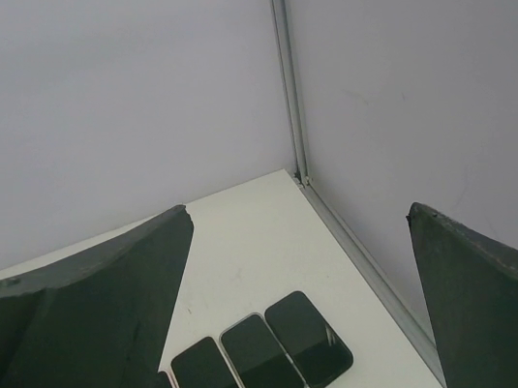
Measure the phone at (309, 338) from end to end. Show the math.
True size ~ 14.6 cm
Edges: (283, 299), (335, 377)
Size in pixels = sqrt((335 - 283)**2 + (377 - 299)**2) = 94 px
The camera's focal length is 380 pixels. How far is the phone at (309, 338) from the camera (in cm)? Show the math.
Depth = focal length * true size / size in pixels = 380 * 14.6 / 94 = 59.0 cm
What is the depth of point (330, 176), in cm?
80.6
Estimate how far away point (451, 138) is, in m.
0.426
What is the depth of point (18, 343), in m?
0.061
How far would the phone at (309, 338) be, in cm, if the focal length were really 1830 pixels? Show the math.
Depth = focal length * true size / size in pixels = 1830 * 14.6 / 94 = 284.2 cm
